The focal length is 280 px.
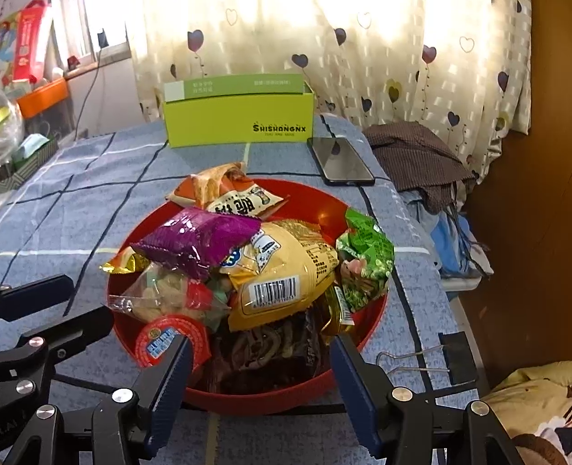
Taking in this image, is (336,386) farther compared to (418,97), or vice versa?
(418,97)

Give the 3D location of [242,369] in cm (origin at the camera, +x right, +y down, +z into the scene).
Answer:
(-2.7, 8.7, 16.3)

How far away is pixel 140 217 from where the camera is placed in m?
0.324

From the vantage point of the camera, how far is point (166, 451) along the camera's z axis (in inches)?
5.19

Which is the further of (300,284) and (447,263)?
(447,263)

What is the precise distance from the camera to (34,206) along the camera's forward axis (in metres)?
0.358

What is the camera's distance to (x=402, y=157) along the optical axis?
0.614m

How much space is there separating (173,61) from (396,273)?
2.481 ft

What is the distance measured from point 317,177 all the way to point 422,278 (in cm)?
21.0

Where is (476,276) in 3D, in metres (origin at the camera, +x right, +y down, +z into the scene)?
(0.551, 0.106, 0.663)

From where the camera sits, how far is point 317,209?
0.281 metres

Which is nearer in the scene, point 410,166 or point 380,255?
point 380,255

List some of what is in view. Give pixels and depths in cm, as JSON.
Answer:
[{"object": "big yellow bag", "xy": [284, 275], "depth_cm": 16.5}, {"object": "dark brown packet", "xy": [266, 348], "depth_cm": 17.0}, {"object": "green packet", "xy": [366, 257], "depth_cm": 17.3}]

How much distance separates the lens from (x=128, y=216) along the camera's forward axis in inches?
12.83

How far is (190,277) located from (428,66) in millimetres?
898

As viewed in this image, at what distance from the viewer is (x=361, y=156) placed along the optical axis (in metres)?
0.454

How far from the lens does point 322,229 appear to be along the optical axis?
0.947 feet

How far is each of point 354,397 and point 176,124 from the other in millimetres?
510
